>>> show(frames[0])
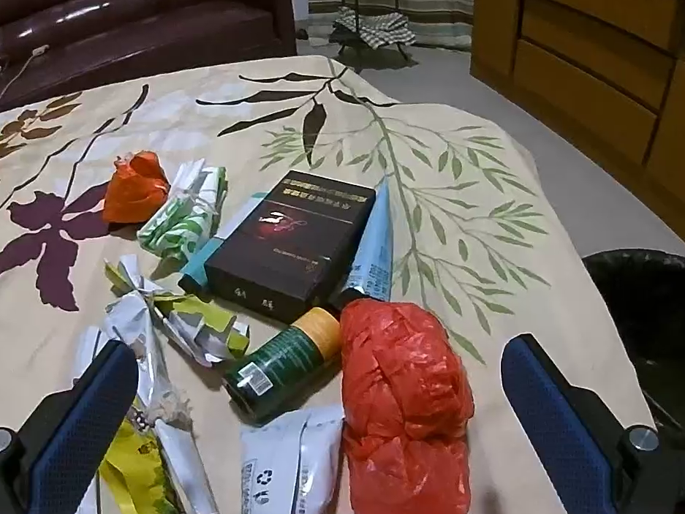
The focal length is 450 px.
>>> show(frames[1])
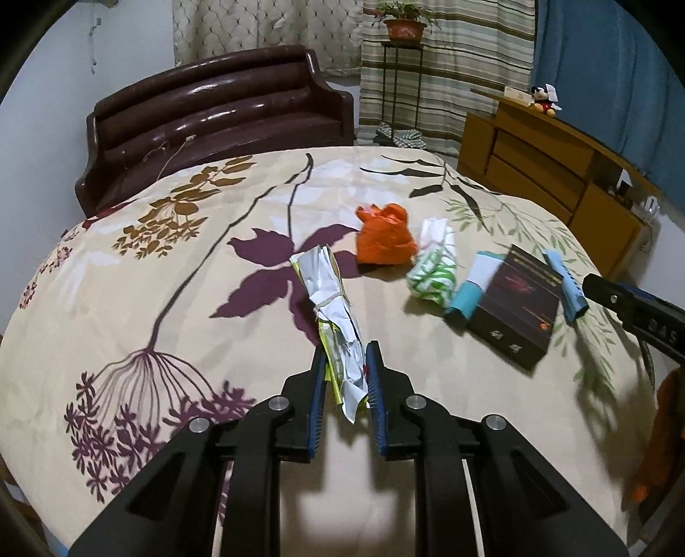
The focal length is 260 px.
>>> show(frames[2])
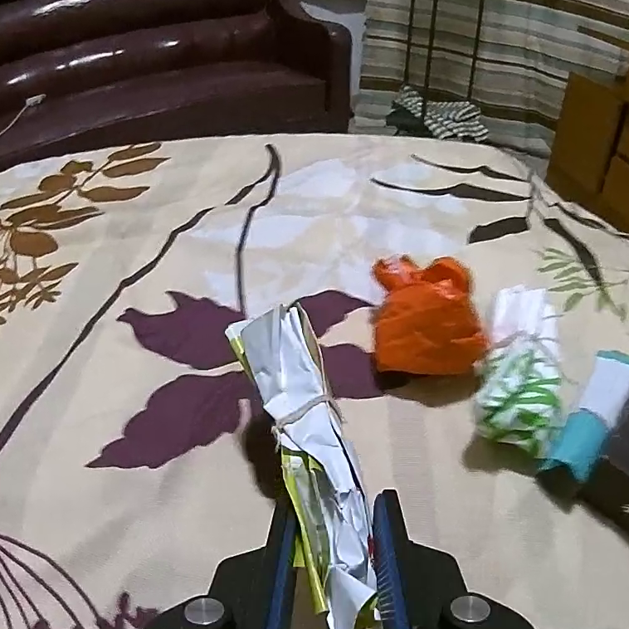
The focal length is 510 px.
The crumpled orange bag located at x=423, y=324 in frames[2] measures 38mm across.
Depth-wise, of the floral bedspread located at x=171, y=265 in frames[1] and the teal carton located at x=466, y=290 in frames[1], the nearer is the teal carton.
